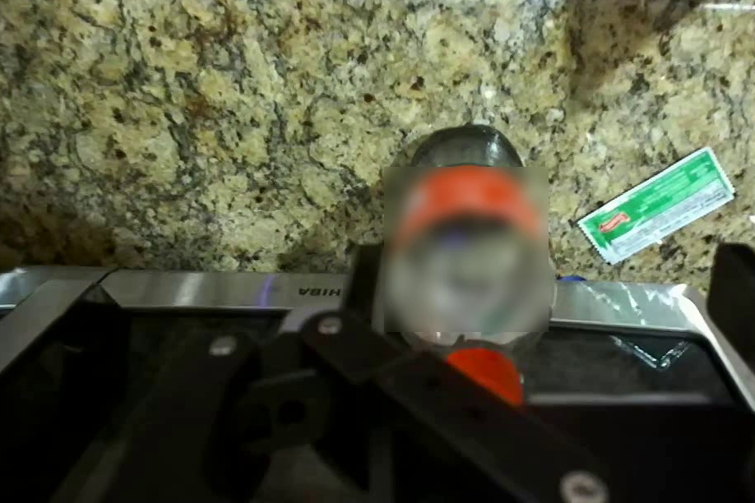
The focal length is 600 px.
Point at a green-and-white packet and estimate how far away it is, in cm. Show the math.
Location: (657, 205)
Endpoints: (593, 246), (723, 170)
Size in pixels = √((723 − 593)² + (246 − 170)²) = 151 px
True size ≈ 9.6 cm
Distance = focal length × true size ÷ size in pixels = 600 × 9.6 ÷ 151 = 38.1 cm
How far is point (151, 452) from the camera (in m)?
0.084
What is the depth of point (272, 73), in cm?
37.2
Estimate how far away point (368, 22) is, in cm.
35.8
